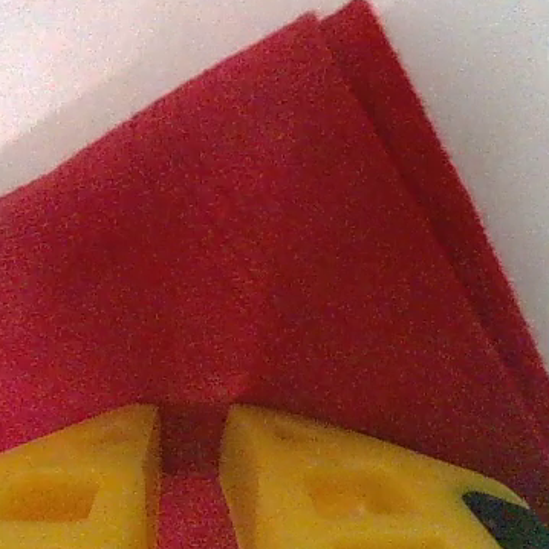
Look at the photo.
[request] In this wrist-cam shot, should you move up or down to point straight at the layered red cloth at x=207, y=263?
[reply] Up.
